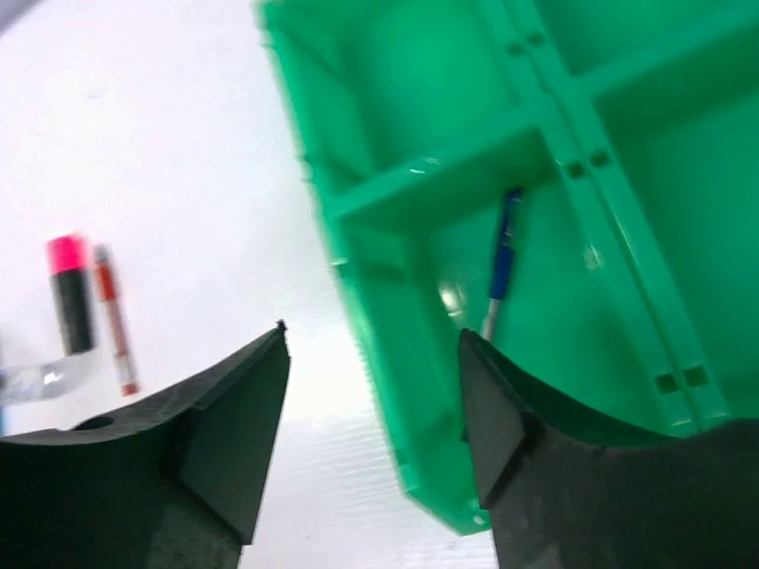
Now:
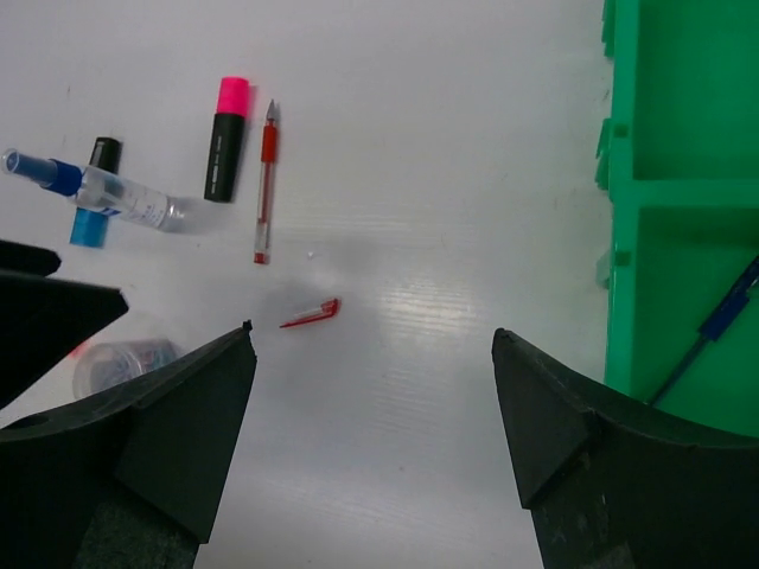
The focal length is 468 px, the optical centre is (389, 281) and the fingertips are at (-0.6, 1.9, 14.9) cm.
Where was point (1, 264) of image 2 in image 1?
out of view
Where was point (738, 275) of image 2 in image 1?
[495, 232]
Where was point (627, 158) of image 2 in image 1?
[322, 180]
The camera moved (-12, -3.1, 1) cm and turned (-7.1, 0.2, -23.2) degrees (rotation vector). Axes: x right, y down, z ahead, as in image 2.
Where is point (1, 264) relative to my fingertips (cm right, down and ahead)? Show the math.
Match in image 1: out of view, so can't triangulate
Depth ≈ 25.1 cm
Right of the camera ≈ -21.2 cm
Down from the camera ≈ -0.9 cm
Offset = (right, down, depth) - fingertips = (-21.2, -0.9, 25.1) - (-0.6, 1.9, 14.9) = (-20.6, -2.8, 10.2) cm
Is that point where the fingertips would close? no
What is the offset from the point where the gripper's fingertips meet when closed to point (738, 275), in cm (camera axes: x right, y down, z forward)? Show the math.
Match in image 1: (495, 232)
Lens distortion: small
Corrected for the turn = (495, 232) rotated by (7.1, -0.2, 23.2) degrees = (517, 221)
Disparity in x = 517 - 738 = -221 px
Pixels from centre = 517 - 389 = 128 px
Depth = (focal length * move right - pixels from centre * move ahead) / disparity = (468 * (-12) - 128 * 1) / (-221) = (-5616 - 128) / (-221) = -5744 / (-221) = 26.0 cm
Right of the camera ≈ 19.7 cm
Down from the camera ≈ -0.3 cm
Offset = (right, down, depth) - fingertips = (19.7, -0.3, 26.0) - (-0.6, 1.9, 14.9) = (20.3, -2.2, 11.1) cm
Is that point where the fingertips would close? no
